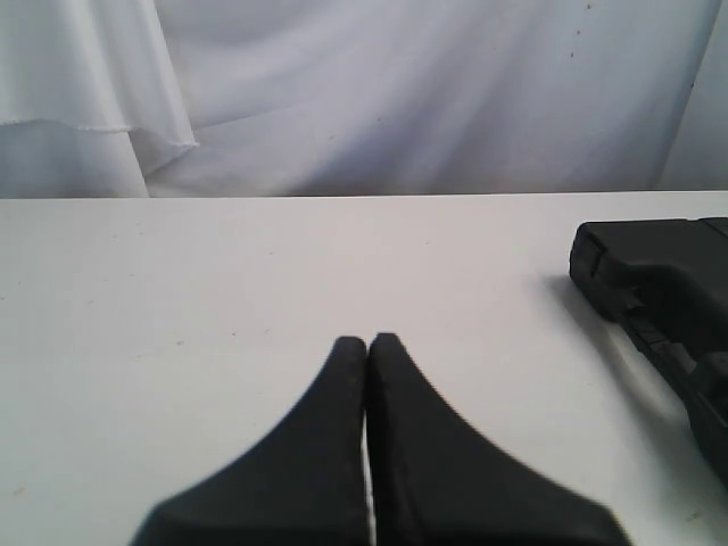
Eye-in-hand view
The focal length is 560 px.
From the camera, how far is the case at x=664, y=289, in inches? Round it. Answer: 16 in
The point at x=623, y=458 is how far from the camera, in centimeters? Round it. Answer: 34 cm
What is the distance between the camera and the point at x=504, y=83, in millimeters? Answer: 823 mm
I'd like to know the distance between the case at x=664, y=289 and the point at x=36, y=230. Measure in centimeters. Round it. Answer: 63 cm
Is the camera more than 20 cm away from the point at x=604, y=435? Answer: Yes
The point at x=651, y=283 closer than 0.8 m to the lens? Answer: Yes
